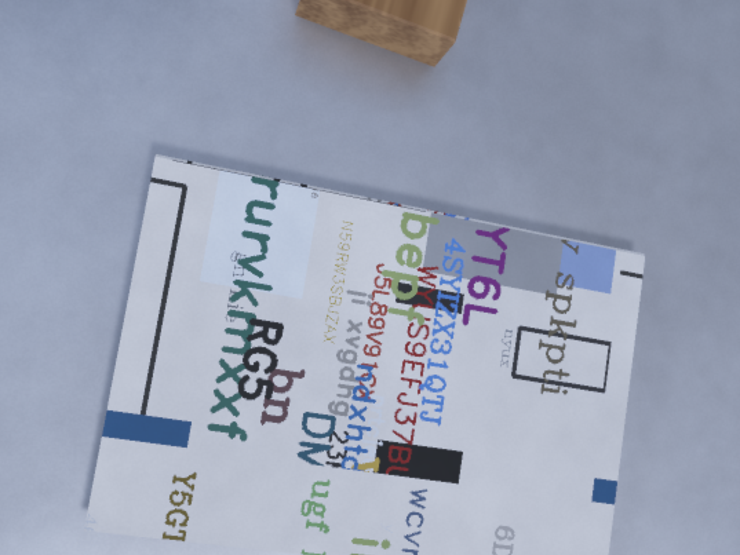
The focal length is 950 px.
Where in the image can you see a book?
[367,382]

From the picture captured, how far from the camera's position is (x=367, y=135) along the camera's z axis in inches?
13.17

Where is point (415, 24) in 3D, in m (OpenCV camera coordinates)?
(0.015, -0.083, 0.312)

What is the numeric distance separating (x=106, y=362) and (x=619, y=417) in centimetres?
17.5

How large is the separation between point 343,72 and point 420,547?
0.541 feet

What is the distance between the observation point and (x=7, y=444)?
302mm

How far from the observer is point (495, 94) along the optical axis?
1.134ft

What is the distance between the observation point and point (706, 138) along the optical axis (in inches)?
14.22

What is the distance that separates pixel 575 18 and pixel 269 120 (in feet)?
0.402

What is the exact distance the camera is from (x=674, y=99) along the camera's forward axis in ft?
1.182

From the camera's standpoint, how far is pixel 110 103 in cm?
31.8

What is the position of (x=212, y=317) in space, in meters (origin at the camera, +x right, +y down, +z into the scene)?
(-0.050, 0.013, 0.308)

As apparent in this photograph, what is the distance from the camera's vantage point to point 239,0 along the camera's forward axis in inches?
13.01

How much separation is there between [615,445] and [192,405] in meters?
0.146

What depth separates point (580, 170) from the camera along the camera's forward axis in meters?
0.350
